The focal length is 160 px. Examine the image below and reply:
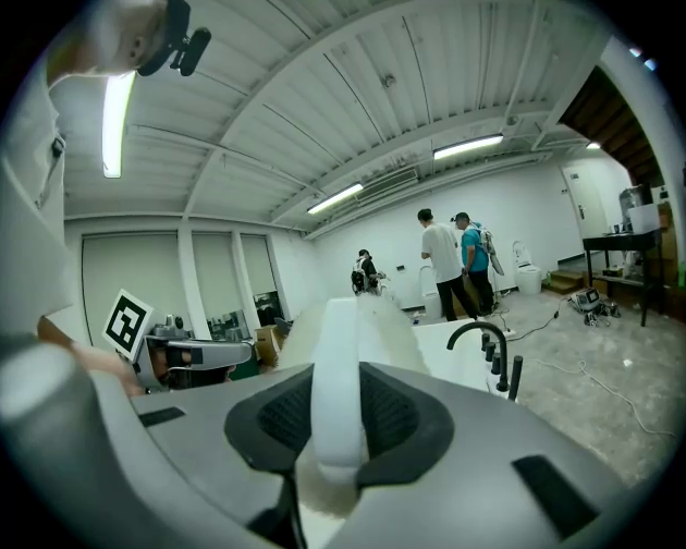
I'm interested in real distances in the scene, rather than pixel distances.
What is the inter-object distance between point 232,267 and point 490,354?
365.1 cm

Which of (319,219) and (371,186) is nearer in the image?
(371,186)

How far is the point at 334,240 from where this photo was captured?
15.344ft

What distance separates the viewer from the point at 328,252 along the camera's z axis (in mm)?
4783

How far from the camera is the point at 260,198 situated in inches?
109.50

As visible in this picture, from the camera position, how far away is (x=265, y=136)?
62.66 inches

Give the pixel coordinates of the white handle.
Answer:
(339,376)

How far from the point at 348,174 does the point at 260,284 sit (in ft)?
9.062

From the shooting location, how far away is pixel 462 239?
7.460 feet

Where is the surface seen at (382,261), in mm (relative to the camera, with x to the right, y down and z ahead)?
(997, -317, 4073)

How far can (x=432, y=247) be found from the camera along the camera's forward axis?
2085 millimetres

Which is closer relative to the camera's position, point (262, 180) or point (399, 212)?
point (262, 180)

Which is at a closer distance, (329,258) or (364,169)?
(364,169)

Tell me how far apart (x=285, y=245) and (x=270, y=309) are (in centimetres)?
159.7

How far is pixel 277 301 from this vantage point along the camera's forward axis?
3590mm

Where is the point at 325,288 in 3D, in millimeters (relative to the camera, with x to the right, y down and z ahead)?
(-531, 403, 4821)

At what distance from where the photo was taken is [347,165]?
2460mm

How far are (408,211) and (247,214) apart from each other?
11.782 feet
